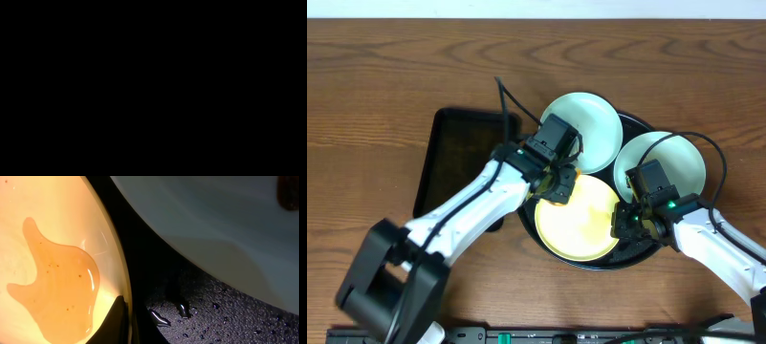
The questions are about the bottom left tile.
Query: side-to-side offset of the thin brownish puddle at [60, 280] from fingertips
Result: 38mm left
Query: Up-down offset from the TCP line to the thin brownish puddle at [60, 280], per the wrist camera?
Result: 13mm up
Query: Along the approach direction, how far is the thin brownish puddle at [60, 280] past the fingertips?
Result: 10mm
